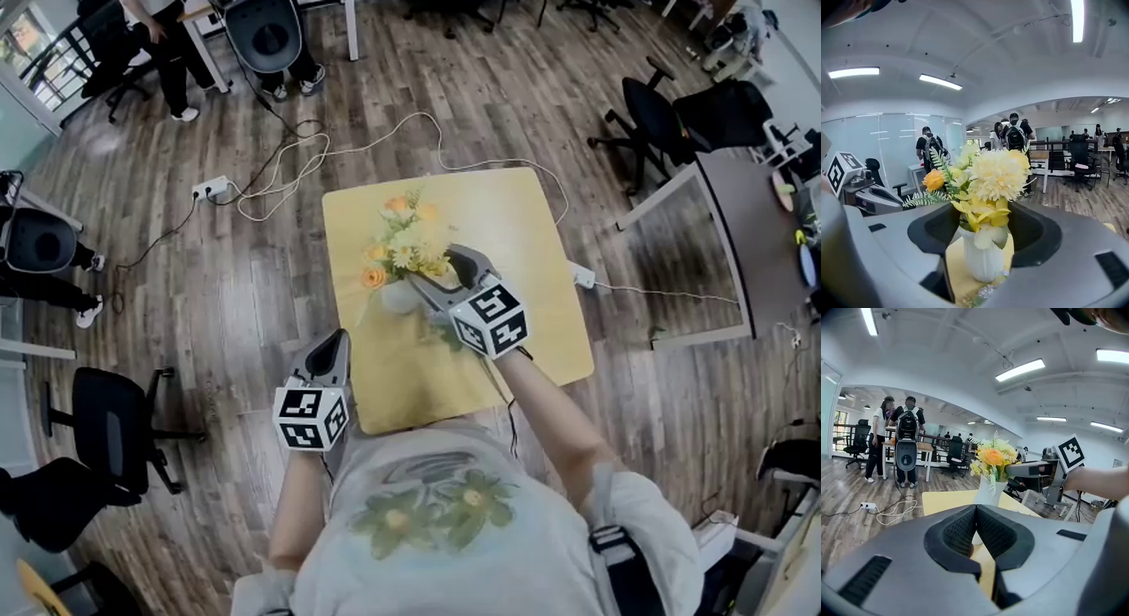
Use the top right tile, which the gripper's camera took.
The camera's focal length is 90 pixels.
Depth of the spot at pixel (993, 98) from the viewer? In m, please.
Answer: 3.31 m
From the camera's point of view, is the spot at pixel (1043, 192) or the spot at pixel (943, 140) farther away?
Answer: the spot at pixel (943, 140)
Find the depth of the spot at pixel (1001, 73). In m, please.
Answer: 2.80 m
